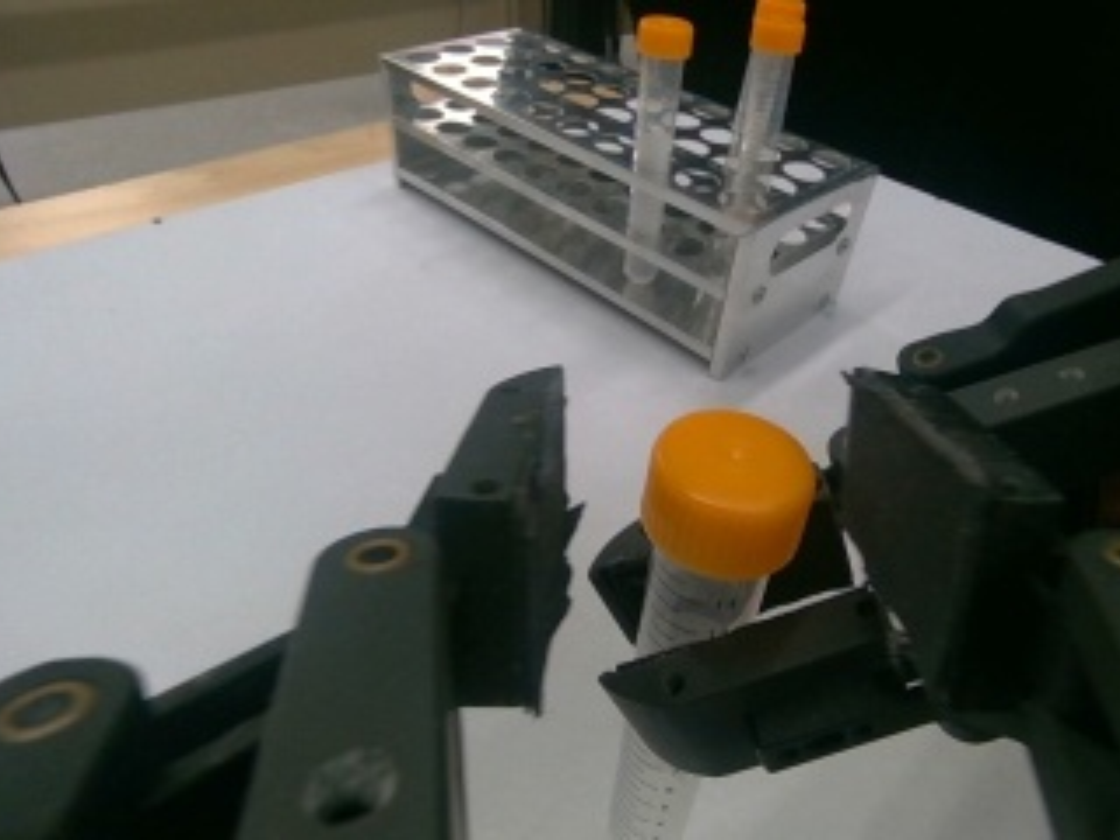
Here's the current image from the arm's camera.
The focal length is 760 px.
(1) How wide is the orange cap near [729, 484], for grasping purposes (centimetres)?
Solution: Somewhere near 2.0 cm.
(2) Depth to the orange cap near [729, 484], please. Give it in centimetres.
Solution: Approximately 9.3 cm.
